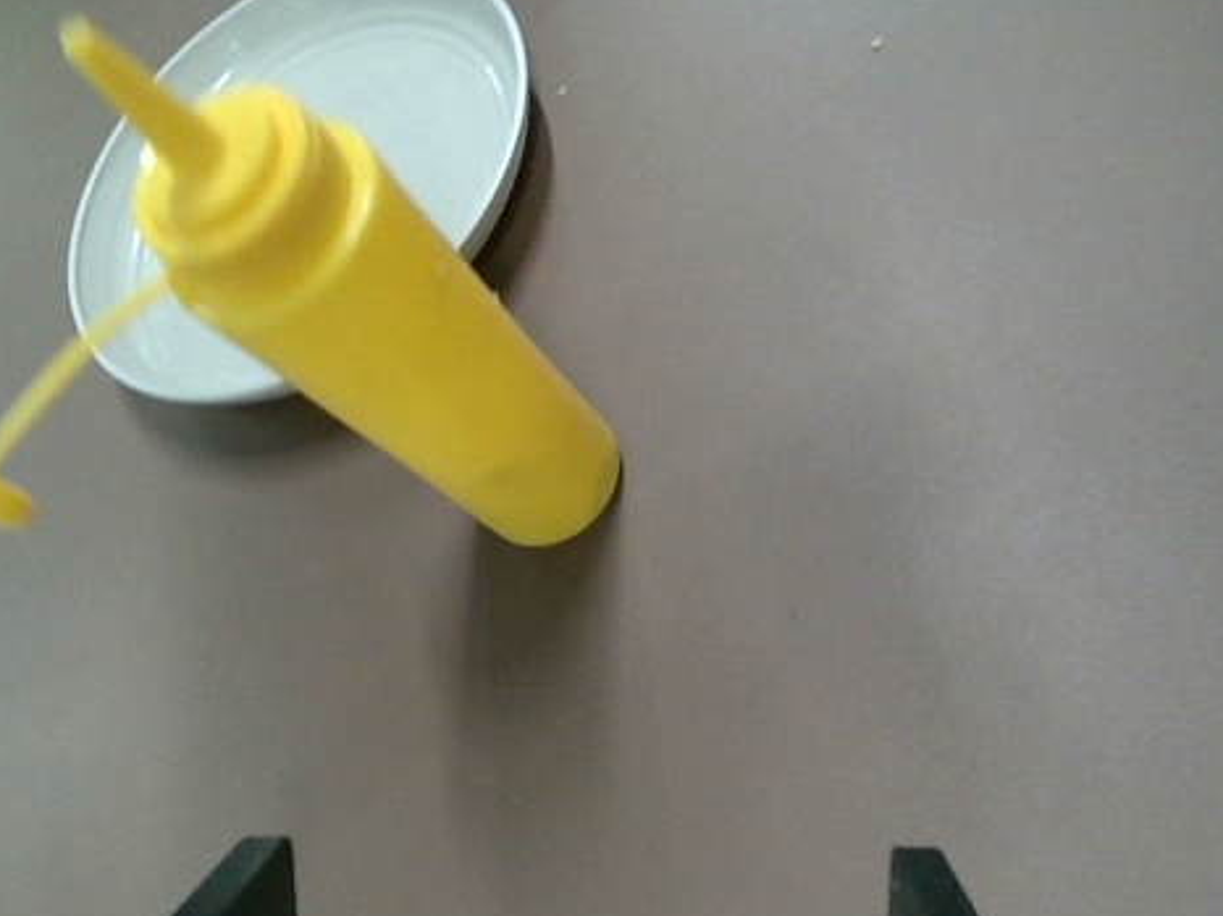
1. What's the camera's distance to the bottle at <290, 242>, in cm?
18
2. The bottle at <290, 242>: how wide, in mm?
43
